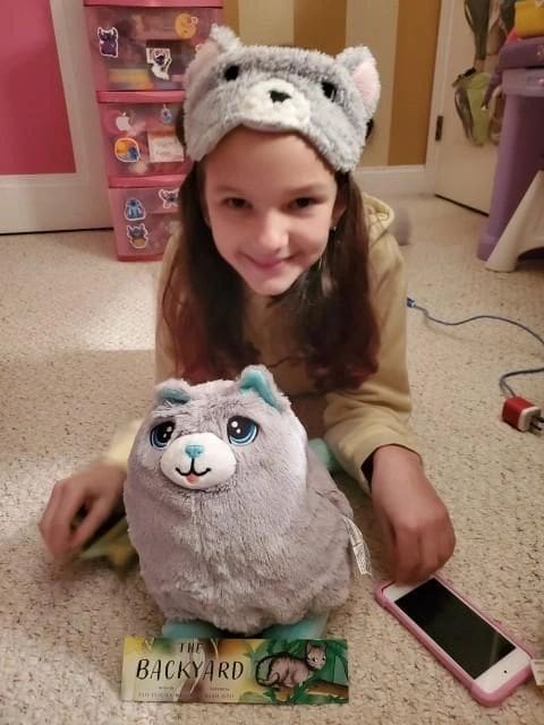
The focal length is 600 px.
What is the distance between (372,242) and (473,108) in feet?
4.63

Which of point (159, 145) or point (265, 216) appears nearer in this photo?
point (265, 216)

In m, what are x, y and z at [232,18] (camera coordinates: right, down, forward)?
(-0.12, -1.06, 1.87)

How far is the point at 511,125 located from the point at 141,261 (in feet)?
3.10

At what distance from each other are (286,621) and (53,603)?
227 mm

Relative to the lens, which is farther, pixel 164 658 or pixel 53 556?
pixel 53 556

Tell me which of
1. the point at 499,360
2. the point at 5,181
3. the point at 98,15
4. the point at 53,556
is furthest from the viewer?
the point at 5,181

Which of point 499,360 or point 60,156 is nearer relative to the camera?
point 499,360

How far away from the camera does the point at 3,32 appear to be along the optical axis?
1570 millimetres

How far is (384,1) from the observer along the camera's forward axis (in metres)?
1.95

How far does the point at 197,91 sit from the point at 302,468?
0.35 metres

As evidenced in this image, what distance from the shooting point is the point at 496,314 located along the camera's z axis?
3.83 ft

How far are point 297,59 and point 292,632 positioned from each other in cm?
48

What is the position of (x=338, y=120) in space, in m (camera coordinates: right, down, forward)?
(0.06, -0.21, 0.53)

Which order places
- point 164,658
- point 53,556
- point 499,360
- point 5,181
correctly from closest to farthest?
1. point 164,658
2. point 53,556
3. point 499,360
4. point 5,181

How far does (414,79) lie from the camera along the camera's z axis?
2.10m

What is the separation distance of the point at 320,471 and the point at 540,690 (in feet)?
0.80

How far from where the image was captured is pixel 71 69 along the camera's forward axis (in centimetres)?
163

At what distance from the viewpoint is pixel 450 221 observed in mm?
1858

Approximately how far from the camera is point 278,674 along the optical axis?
0.47m

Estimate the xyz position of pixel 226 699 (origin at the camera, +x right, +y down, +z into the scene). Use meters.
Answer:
(-0.04, 0.26, 0.46)

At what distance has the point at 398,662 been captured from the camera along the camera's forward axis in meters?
0.50

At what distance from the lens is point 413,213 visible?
1.96m
